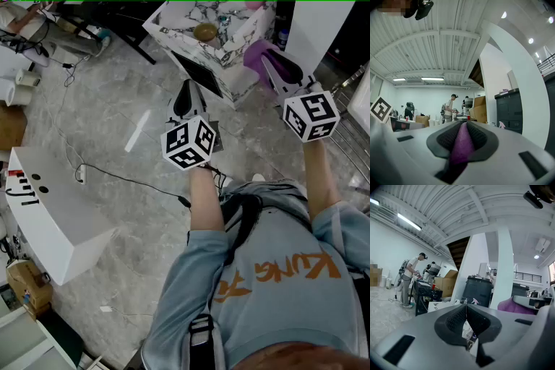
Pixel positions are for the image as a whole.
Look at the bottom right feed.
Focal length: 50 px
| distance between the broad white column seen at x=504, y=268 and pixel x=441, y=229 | 2.59 m |
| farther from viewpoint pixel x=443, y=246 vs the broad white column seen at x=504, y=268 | Pixel x=443, y=246 |
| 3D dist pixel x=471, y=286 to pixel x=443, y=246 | 2.56 m |
